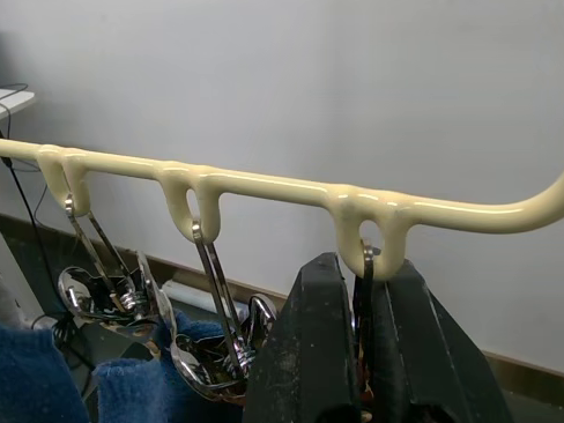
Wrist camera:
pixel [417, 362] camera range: 6.3 cm
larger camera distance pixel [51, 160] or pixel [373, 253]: pixel [51, 160]
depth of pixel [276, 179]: 9.1 cm
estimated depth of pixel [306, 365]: 6.4 cm
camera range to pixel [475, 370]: 6.3 cm
